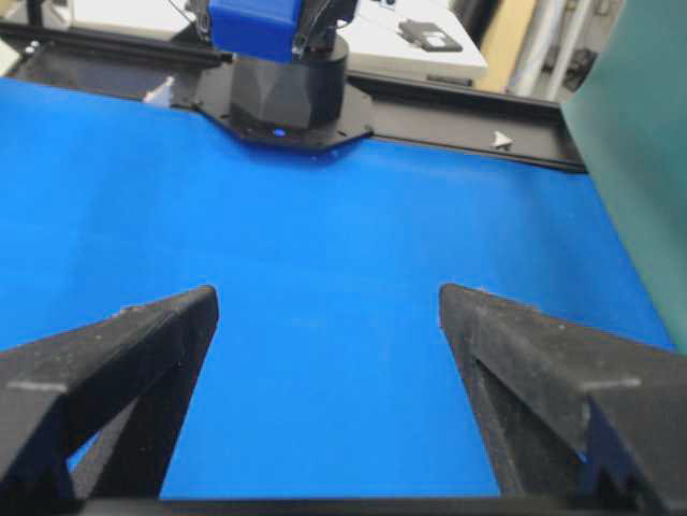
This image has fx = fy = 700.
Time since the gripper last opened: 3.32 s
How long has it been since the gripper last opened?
3.32 s
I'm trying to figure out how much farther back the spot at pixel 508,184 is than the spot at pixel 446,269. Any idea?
roughly 12.5 cm
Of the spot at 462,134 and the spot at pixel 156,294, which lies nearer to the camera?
the spot at pixel 156,294
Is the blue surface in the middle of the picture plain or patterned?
Plain
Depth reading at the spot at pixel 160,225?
roughly 60.2 cm
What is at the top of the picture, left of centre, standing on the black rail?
A black round base with a blue part on top
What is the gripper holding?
Nothing
